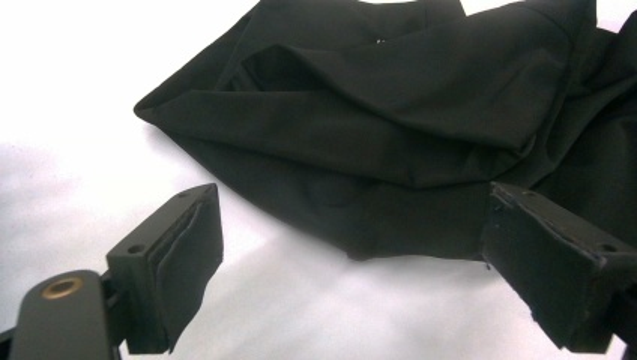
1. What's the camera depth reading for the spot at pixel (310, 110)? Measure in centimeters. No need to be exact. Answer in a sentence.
From where the picture was taken, the spot at pixel (310, 110) is about 15 cm away.
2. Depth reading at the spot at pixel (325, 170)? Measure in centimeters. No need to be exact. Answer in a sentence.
Looking through the camera, the spot at pixel (325, 170) is about 14 cm away.
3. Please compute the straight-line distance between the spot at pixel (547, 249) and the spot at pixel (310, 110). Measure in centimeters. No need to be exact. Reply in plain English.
Straight-line distance, the spot at pixel (547, 249) to the spot at pixel (310, 110): 11 cm.
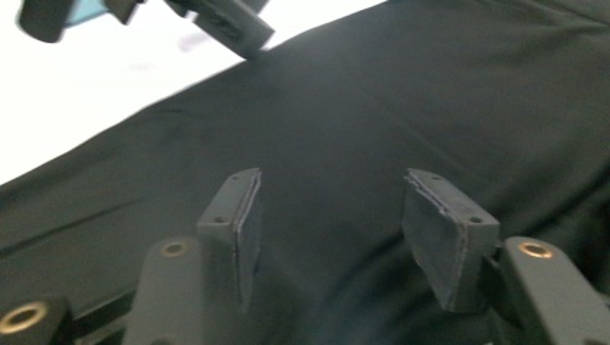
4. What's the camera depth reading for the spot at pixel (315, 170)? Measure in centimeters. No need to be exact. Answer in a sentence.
From where the picture was taken, the spot at pixel (315, 170) is about 16 cm away.
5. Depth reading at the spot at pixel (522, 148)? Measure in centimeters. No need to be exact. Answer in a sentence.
Looking through the camera, the spot at pixel (522, 148) is about 16 cm away.
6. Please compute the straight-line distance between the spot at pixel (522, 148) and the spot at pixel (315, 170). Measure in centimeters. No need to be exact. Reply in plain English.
Straight-line distance, the spot at pixel (522, 148) to the spot at pixel (315, 170): 11 cm.
